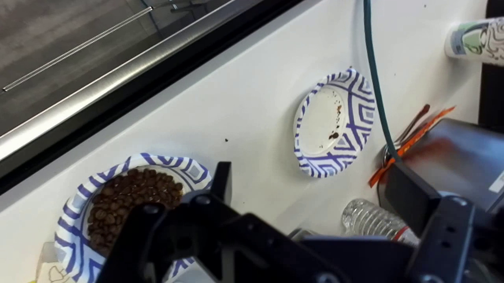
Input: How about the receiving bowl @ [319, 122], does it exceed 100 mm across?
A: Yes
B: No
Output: A
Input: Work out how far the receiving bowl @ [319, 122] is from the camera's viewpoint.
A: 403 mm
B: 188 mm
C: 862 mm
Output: A
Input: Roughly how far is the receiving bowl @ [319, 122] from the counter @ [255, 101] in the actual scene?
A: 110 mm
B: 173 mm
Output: A
